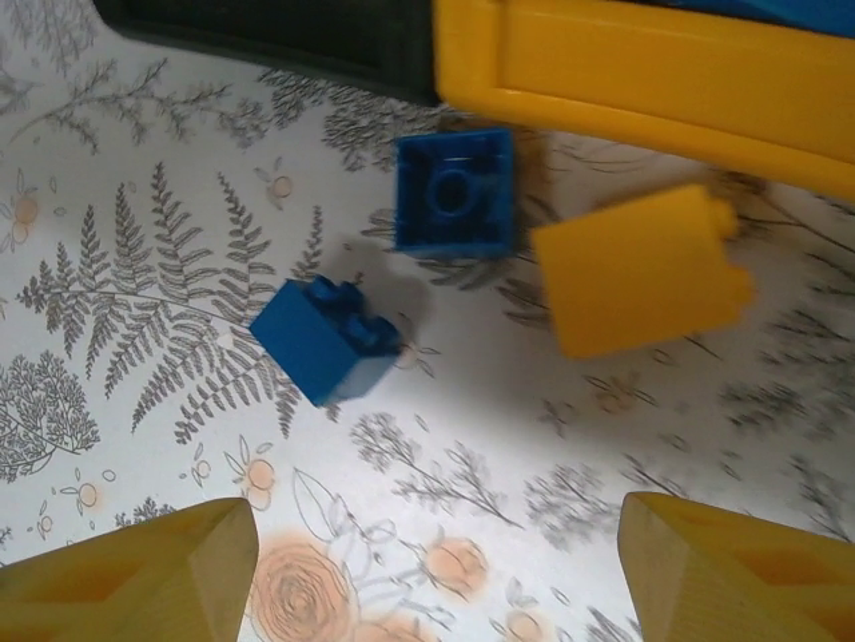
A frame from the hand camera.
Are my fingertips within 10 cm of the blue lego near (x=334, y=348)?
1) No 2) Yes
2) Yes

